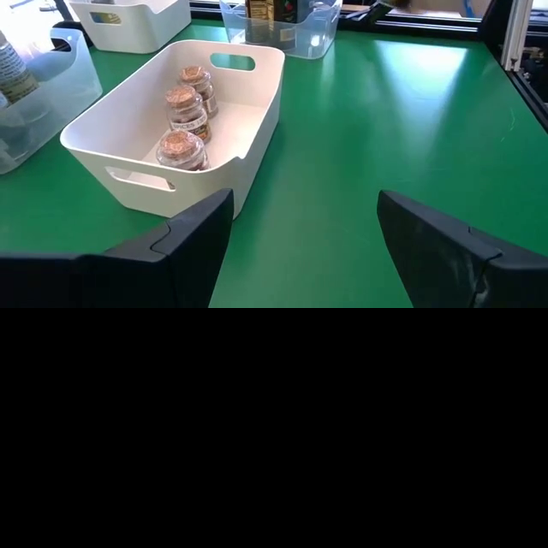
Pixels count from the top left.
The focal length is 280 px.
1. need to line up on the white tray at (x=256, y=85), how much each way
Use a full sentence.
Pointing the fingers straight at the white tray at (x=256, y=85) calls for a shift of 0.035 m to the left and 0.021 m up.
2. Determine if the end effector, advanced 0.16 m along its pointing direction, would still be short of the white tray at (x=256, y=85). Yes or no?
Yes
